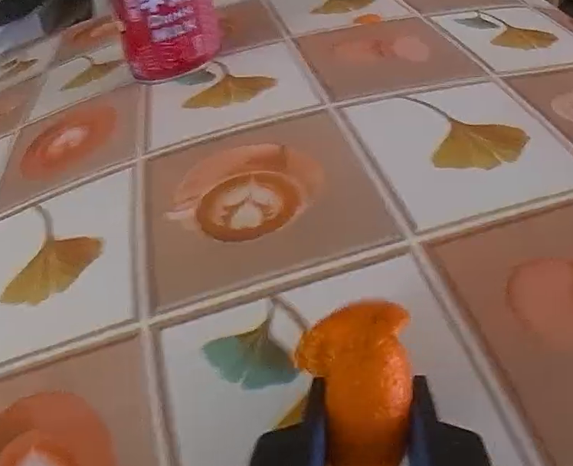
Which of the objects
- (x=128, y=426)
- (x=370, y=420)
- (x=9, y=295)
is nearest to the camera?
(x=370, y=420)

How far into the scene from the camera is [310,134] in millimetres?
214

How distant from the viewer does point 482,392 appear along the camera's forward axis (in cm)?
11.9

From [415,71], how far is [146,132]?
0.148 m

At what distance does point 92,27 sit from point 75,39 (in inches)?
0.97

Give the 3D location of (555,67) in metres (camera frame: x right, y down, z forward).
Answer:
(0.157, -0.105, 0.238)

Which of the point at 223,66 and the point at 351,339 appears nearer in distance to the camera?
the point at 351,339

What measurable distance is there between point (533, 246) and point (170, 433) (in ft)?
0.448

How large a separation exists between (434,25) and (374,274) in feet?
0.710

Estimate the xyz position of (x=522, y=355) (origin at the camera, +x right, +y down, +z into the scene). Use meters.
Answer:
(0.070, 0.036, 0.124)

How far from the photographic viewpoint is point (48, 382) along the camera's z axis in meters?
0.145

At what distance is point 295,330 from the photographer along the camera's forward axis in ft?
0.473

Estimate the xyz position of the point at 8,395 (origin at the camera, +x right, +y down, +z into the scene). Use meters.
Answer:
(-0.104, 0.055, 0.143)

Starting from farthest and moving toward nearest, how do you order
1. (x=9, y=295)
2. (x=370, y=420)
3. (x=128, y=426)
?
1. (x=9, y=295)
2. (x=128, y=426)
3. (x=370, y=420)

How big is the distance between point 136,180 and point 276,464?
0.529ft

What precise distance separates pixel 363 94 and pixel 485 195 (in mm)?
91

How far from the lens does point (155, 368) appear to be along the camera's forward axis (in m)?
0.142

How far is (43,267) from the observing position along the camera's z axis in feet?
0.603

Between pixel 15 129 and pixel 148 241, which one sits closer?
pixel 148 241

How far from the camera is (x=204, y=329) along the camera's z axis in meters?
0.150

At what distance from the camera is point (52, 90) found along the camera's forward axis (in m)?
0.314

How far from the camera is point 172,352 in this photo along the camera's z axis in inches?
5.73
